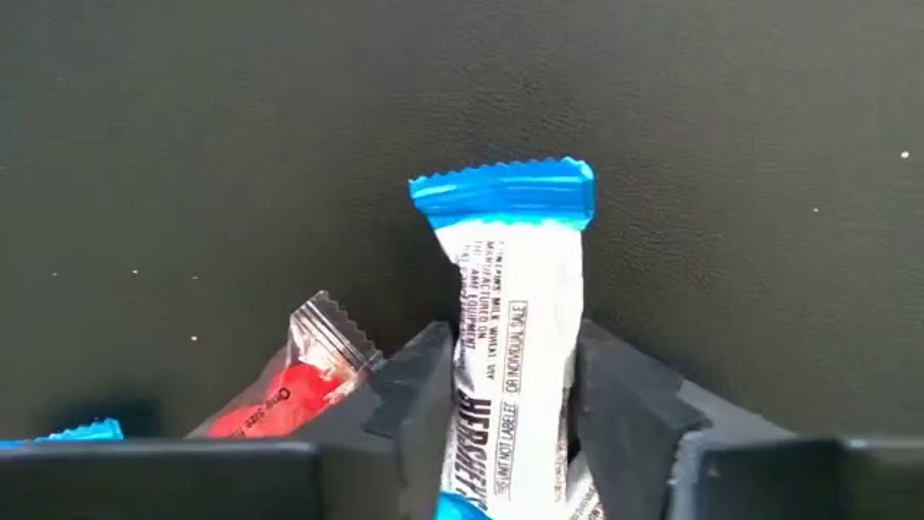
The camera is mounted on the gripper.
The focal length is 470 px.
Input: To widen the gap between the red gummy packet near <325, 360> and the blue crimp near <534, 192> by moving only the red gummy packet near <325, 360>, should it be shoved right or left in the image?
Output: left
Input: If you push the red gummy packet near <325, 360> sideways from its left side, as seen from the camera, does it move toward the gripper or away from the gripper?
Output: toward the gripper
